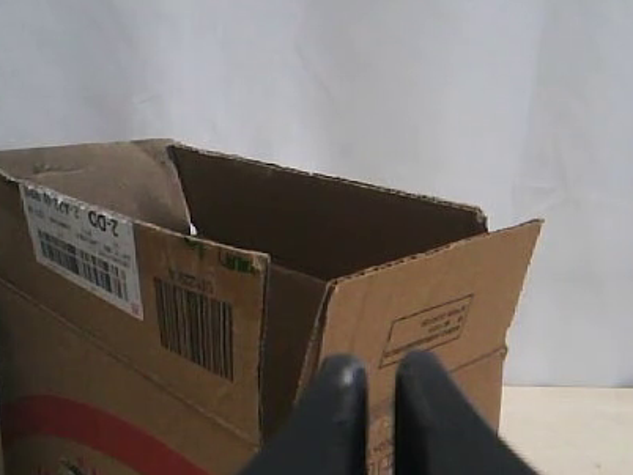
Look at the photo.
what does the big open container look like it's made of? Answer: it looks like it's made of brown corrugated cardboard.
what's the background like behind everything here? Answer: a plain, pale whitish backdrop
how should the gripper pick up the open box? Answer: pinch one of the upright flaps or walls gently so the cardboard doesn't crush or tear.
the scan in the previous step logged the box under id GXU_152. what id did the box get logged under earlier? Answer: GXU_152
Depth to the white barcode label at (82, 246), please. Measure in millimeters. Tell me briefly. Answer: 304 millimetres from the camera.
